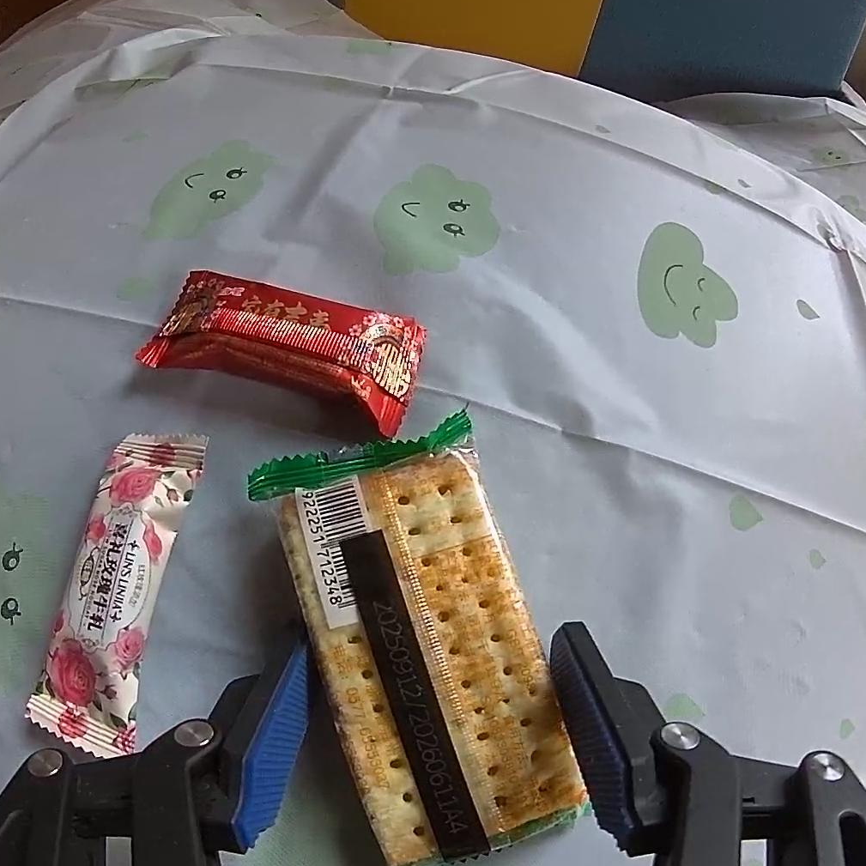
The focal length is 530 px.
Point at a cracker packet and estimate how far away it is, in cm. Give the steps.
Location: (426, 642)
Edge pixels: (327, 691), (529, 616)
Size in the image = √((529 − 327)² + (691 − 616)²) = 215 px
Real size ≈ 4.5 cm
Depth = focal length × real size / size in the image = 530 × 4.5 / 215 = 11.1 cm
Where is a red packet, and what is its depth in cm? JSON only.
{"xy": [234, 324], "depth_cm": 13.0}
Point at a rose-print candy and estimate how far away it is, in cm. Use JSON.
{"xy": [82, 700], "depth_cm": 9.7}
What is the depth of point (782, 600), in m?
0.134
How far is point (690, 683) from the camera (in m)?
0.123
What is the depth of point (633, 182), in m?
0.194
